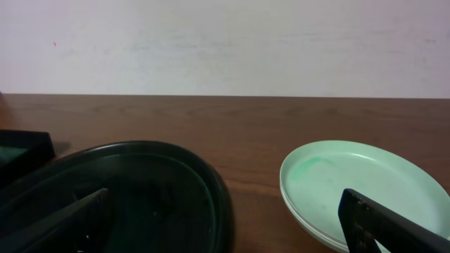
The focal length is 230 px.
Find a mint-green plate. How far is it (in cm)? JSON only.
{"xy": [328, 166], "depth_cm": 33.7}
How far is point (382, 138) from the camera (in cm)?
40.6
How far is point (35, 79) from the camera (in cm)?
77.9
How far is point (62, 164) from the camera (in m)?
0.399
